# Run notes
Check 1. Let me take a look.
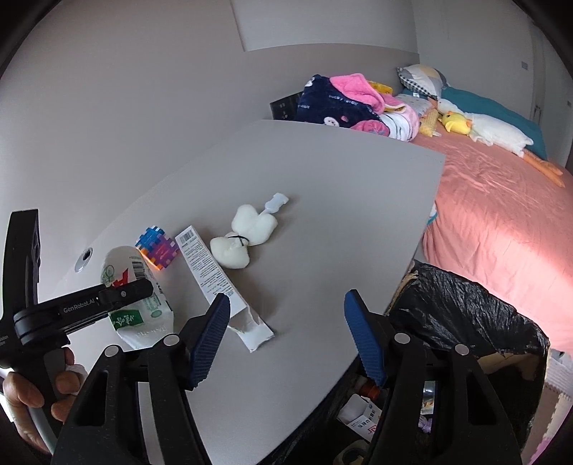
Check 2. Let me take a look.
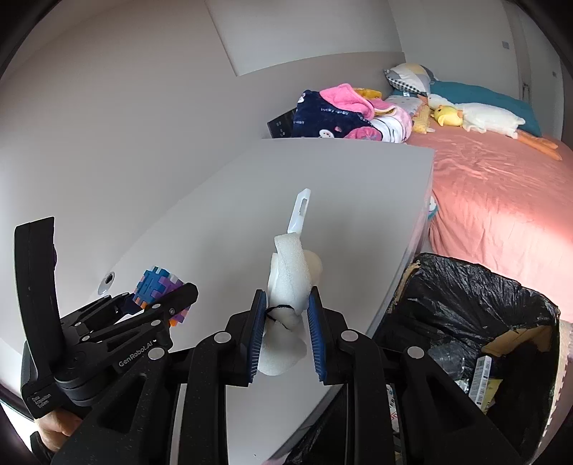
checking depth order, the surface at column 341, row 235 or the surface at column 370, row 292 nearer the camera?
surface at column 370, row 292
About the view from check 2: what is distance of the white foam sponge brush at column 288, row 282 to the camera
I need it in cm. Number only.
11.6
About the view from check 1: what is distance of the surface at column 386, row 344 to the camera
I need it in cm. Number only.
7.2
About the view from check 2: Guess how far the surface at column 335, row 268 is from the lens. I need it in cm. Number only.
23.1
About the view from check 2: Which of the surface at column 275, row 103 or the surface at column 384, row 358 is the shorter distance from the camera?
surface at column 384, row 358
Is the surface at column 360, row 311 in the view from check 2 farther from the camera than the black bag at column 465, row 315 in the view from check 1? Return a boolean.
false
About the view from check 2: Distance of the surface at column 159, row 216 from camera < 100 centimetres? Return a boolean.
true
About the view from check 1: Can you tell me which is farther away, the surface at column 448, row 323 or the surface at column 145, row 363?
surface at column 448, row 323
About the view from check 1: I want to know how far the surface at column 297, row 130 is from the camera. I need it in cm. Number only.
45.5
